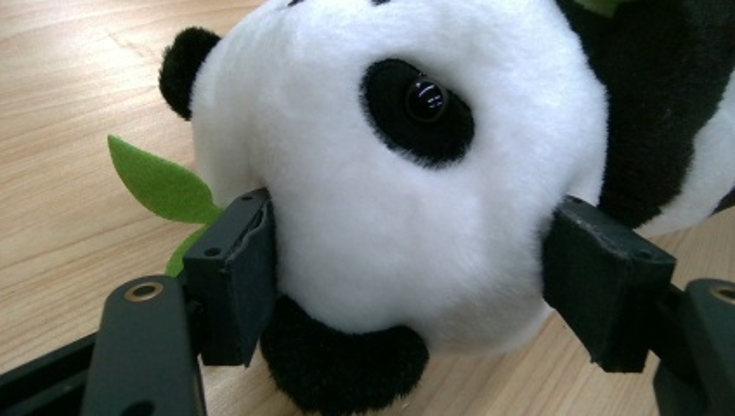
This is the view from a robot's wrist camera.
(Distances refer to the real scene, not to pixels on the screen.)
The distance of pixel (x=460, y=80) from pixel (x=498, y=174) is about 2.4 cm.
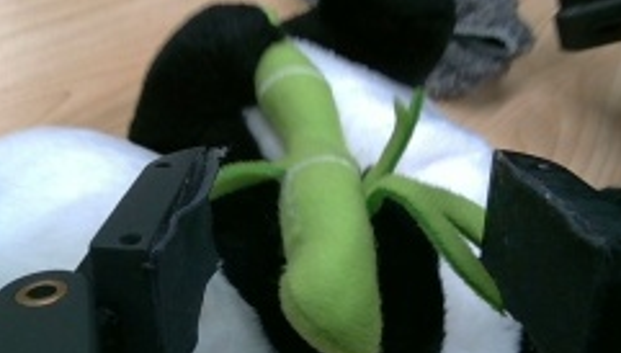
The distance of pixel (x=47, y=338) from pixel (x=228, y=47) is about 11.6 cm.
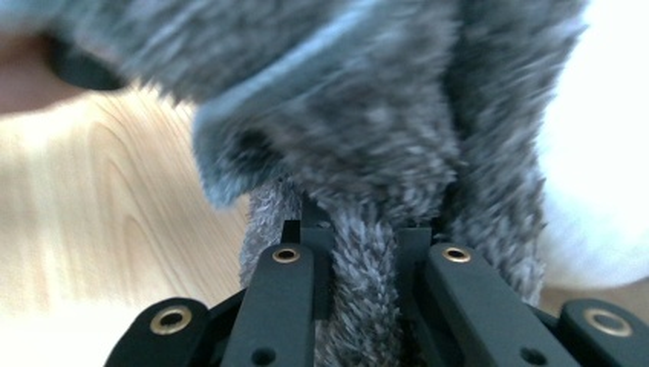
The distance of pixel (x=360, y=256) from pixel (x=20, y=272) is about 19.7 cm.
